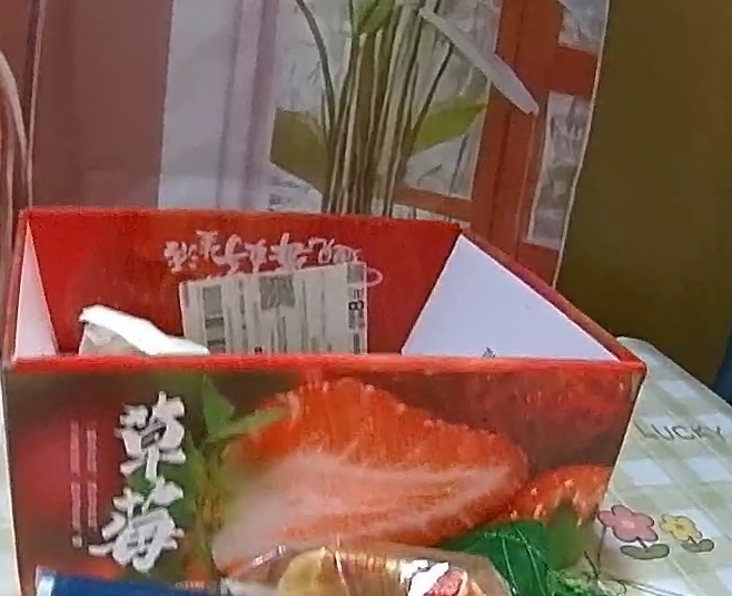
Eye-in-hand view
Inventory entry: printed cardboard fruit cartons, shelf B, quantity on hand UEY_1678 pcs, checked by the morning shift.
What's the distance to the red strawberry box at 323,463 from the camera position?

37.1 cm

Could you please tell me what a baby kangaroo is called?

A baby kangaroo is called a joey.

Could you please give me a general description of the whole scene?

An open red box printed with fruit pictures and Chinese characters sits on a light checked table covering. Some packaged items lie in front of it, and a white crumpled item and a printed label can be seen inside. Behind it is a backdrop showing green leaves and stems beside a reddish-brown frame.

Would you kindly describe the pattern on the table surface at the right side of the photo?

It has a pale green and white checked pattern with cartoon flowers and the word "LUCKY".

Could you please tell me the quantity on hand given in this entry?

UEY_1678 pcs

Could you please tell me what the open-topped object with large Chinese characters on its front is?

It is an open cardboard fruit box.

